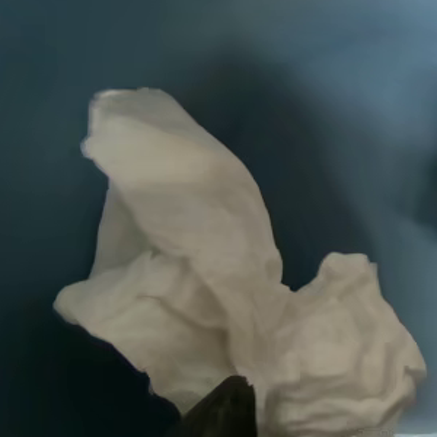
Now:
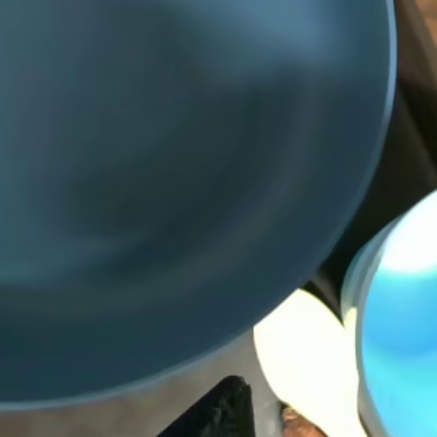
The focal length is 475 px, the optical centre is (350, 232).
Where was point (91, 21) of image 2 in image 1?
[427, 152]
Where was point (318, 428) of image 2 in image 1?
out of view
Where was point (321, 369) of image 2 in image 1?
out of view
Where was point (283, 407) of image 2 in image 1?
out of view
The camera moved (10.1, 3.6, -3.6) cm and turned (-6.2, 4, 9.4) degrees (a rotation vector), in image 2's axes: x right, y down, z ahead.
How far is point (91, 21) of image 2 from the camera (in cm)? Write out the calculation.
Same point in image 1: (427, 152)
Lens distortion: small
With the camera's turn undone = (427, 152) rotated by (6.2, -4, -9.4) degrees = (376, 90)
Parallax in x = 376 - 91 = 285 px
Pixels from centre = 376 - 350 = 26 px
Depth = (focal length * move right - pixels from centre * move ahead) / parallax = (475 * 10.1 - 26 * (-3.6)) / 285 = (4797.5 - (-93.6)) / 285 = 4891.1 / 285 = 17.2 cm
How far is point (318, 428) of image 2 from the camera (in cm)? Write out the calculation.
Same point in image 1: out of view, so can't triangulate
Estimated depth ~ 17.0 cm
